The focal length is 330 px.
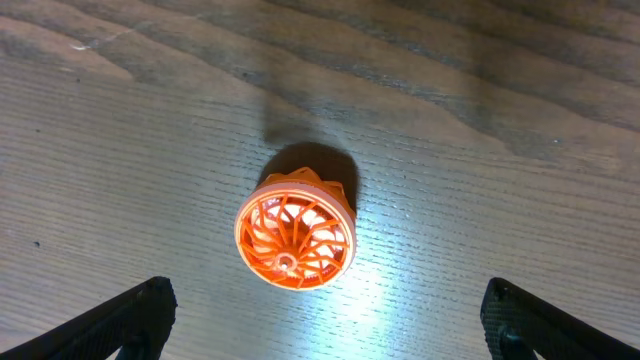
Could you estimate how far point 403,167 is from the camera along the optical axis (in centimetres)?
14.0

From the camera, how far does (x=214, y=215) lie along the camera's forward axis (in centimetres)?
16.1

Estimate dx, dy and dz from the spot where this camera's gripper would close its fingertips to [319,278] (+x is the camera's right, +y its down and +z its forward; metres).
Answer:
(0.000, 0.007, 0.041)

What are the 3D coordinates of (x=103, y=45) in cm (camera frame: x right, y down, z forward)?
(-9.2, -5.7, 13.5)

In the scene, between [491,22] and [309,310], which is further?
[309,310]

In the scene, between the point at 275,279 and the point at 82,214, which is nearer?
the point at 275,279

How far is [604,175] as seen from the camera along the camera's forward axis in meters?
0.131

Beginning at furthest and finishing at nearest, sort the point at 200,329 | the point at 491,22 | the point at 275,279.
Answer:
1. the point at 200,329
2. the point at 275,279
3. the point at 491,22

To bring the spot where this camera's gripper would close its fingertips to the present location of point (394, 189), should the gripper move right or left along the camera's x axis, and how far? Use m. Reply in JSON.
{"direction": "right", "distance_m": 0.033}

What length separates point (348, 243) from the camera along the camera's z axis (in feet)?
0.425

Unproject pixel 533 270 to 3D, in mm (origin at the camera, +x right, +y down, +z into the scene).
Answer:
(100, 42, 152)

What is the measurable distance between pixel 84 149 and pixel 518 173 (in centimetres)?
19.9

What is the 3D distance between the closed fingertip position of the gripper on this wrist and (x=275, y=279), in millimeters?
49

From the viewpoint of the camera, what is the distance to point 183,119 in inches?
5.66

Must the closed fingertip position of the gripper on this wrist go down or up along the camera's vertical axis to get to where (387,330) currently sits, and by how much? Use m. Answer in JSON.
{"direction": "down", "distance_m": 0.048}

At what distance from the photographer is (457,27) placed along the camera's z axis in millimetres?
117

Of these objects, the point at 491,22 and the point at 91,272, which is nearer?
the point at 491,22

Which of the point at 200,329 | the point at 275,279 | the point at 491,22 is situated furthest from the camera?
the point at 200,329

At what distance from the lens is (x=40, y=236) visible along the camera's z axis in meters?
0.181

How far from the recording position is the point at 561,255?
14.7 cm

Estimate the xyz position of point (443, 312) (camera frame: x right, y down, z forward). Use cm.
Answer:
(6.3, 6.8, 16.8)

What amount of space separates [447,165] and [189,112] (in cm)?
11.4

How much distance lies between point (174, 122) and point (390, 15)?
0.101 metres

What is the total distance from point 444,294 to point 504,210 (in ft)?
0.172

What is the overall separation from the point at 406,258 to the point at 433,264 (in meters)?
0.013

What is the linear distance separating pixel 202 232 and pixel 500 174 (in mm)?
143

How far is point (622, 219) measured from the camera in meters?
0.137
